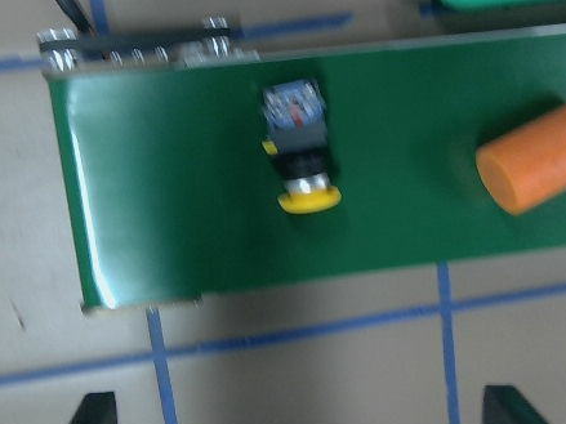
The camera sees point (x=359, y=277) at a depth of 49.0cm.
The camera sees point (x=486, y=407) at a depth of 14.6cm.
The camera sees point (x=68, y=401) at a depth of 47.7cm.
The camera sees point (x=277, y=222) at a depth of 39.5cm.
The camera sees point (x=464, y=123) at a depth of 40.3cm.
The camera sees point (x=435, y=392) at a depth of 52.2cm.
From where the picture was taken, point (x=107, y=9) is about 41.7cm away.
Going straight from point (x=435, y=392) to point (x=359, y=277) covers 12.4cm.
